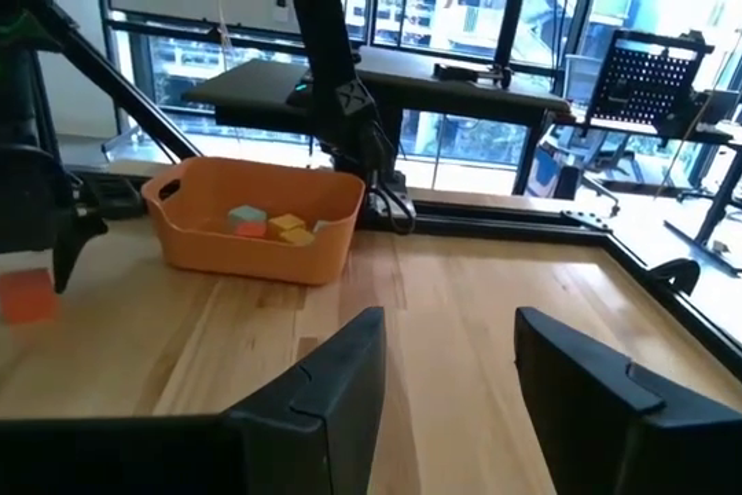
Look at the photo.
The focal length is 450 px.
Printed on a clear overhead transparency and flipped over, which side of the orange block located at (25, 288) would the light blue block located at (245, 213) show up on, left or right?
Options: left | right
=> left
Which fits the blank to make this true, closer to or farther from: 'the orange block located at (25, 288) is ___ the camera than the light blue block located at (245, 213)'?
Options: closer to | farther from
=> closer to
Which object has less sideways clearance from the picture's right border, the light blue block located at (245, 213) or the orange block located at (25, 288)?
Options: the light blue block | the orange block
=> the light blue block
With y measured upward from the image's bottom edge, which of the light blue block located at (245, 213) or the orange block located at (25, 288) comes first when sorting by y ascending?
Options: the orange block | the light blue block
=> the orange block
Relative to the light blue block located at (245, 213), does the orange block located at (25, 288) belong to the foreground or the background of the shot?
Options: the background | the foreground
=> the foreground
